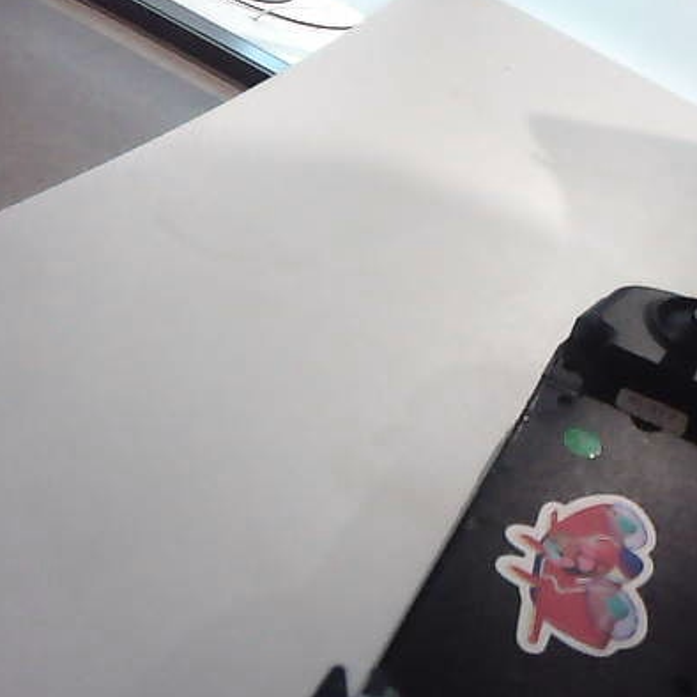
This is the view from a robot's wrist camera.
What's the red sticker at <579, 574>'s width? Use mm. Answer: 36 mm
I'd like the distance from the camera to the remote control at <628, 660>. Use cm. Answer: 16.5 cm
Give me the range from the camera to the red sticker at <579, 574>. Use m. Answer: 0.178 m
